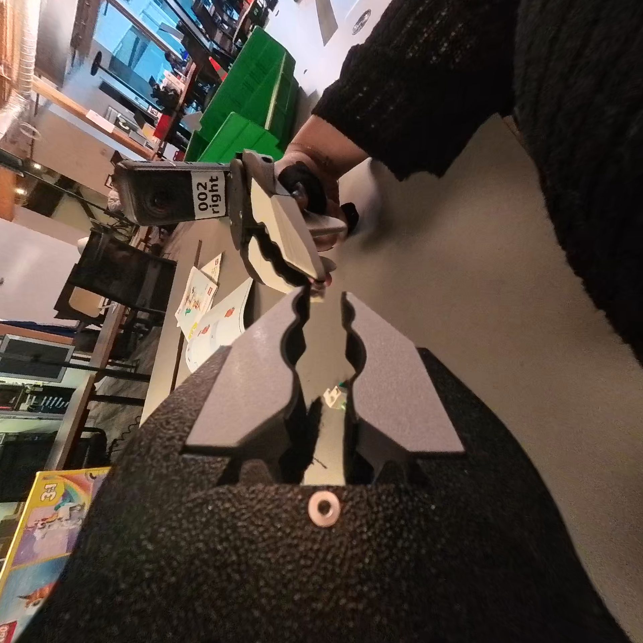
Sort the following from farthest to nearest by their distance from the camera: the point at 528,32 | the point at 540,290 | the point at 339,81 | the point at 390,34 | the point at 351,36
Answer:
the point at 351,36 → the point at 339,81 → the point at 390,34 → the point at 540,290 → the point at 528,32

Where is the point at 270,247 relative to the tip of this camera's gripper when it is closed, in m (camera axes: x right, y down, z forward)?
(-0.039, -0.041, 0.054)

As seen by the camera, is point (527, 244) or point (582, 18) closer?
point (582, 18)

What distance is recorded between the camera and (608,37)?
0.070m

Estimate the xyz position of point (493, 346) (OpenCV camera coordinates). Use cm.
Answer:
(10.1, 1.5, 15.9)

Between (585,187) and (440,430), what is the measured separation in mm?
103

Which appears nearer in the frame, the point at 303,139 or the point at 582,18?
the point at 582,18

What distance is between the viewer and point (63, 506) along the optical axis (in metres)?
0.387

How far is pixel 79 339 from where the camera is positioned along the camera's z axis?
13.458 feet

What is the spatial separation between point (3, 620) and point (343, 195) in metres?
0.637

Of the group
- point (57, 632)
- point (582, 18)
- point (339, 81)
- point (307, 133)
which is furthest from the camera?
point (307, 133)

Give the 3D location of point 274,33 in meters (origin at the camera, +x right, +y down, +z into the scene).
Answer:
(-0.200, -1.214, 1.136)

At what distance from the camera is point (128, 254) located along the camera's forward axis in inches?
78.30

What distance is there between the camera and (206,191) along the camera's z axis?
0.233 m

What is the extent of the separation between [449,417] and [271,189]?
0.162m

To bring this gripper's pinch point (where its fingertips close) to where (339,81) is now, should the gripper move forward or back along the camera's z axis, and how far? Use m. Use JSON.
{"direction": "forward", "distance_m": 0.054}

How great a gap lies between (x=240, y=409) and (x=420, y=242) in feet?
0.650

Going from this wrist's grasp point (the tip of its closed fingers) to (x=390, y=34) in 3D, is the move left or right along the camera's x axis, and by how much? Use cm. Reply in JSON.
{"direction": "right", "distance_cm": 4.7}

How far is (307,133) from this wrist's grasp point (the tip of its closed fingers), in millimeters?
176

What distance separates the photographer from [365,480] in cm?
19.0

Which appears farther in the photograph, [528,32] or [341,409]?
[341,409]

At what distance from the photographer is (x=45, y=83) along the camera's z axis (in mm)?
4936

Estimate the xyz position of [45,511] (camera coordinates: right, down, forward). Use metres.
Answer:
(-0.383, 0.263, 0.373)

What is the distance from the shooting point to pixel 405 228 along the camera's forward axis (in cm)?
23.4

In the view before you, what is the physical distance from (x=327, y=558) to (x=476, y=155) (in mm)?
259

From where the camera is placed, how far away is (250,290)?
40.9 cm
